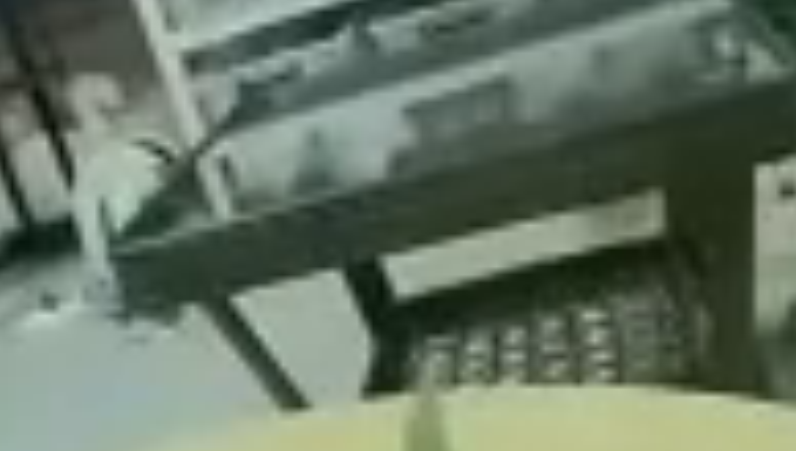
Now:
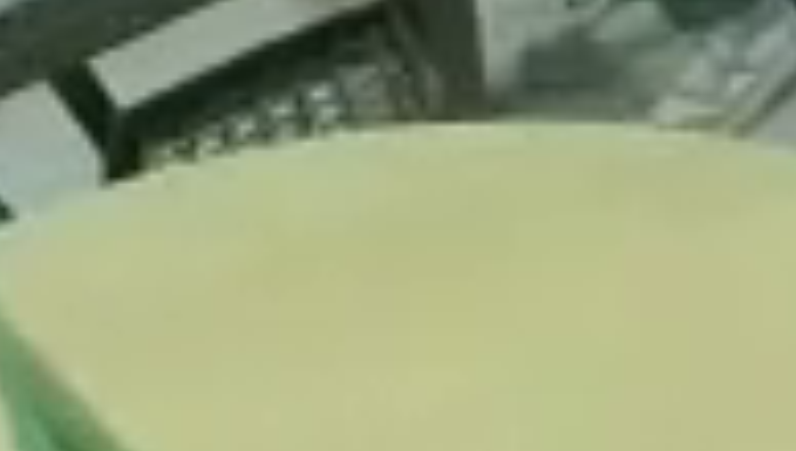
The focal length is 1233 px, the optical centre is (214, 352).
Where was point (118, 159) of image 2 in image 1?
[388, 352]
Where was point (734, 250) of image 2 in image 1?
out of view
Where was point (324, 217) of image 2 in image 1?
out of view
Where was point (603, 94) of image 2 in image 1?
out of view
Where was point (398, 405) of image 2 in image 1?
out of view
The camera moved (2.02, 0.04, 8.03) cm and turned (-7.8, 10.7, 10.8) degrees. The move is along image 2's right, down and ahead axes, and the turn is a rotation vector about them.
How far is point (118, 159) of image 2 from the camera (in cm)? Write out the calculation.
Same point in image 1: (388, 352)
Lens distortion: small
Corrected for the turn = (388, 352) rotated by (7.8, -10.7, -10.8) degrees = (139, 173)
Shift in x = 139 − 118 = 21 px
Pixels from centre = 139 − 214 = -75 px
Depth = (focal length × move right − pixels from centre × move ahead) ÷ shift = (1233 × 2.02 − (-75) × 8.03) ÷ 21 = (2490.66 − (-602.25)) ÷ 21 = 3092.91 ÷ 21 = 147.3 cm
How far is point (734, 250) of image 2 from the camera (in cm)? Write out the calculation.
Same point in image 1: out of view, so can't triangulate
Depth ≈ 26.4 cm
